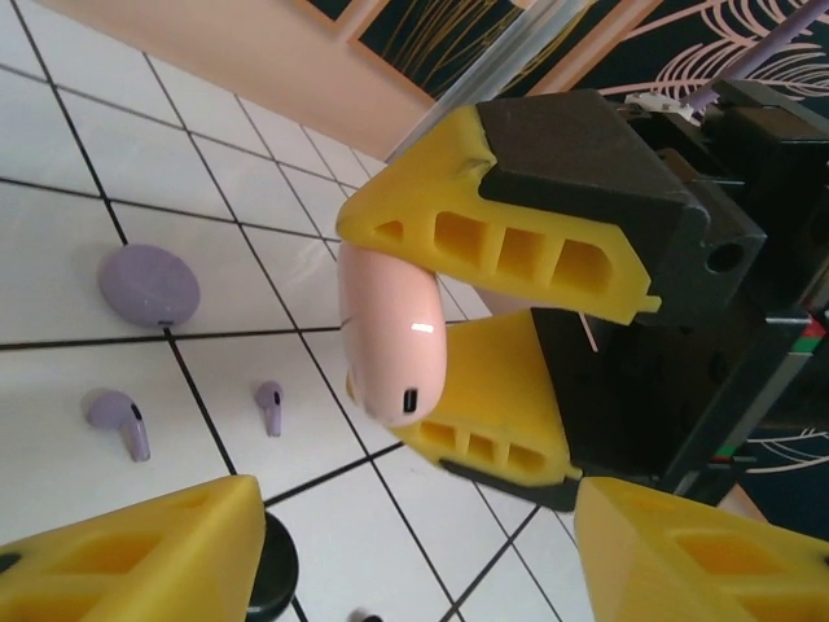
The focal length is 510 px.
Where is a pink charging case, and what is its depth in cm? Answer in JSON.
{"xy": [390, 297], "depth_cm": 10.4}
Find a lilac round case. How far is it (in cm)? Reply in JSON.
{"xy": [148, 284], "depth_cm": 25.8}
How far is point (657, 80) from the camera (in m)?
0.672
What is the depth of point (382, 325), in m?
0.104
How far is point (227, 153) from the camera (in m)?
0.441
